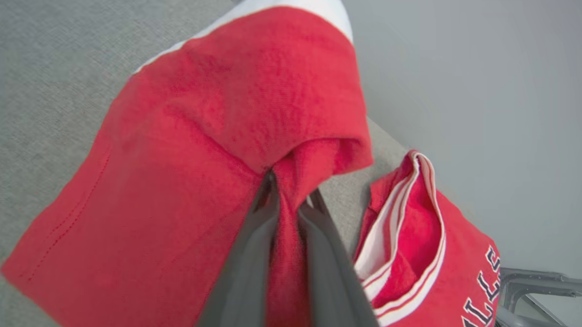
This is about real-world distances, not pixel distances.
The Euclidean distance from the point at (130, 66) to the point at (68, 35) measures 45 mm.
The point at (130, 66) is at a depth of 177 mm.
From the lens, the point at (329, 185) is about 227 mm away.
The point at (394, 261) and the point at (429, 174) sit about 84 mm from each other.
